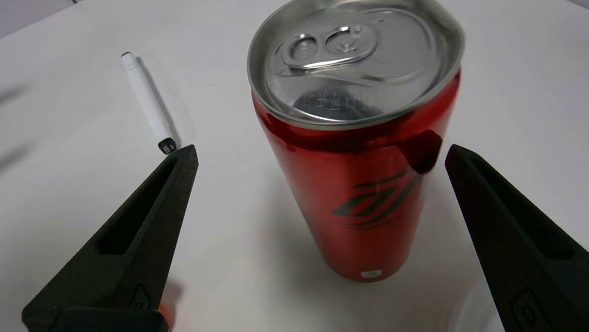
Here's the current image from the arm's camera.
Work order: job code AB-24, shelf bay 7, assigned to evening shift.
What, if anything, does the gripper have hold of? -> The gripper doesn't appear to be holding anything; its jaws are open.
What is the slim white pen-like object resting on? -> It is lying on the white surface.
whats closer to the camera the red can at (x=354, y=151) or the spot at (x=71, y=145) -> the red can at (x=354, y=151)
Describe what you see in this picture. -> A red drink can with a silver top stands on a white surface between two black gripper fingers, with a white pen-like object with dark ends lying off to the left.
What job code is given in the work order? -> The job code is AB-24.
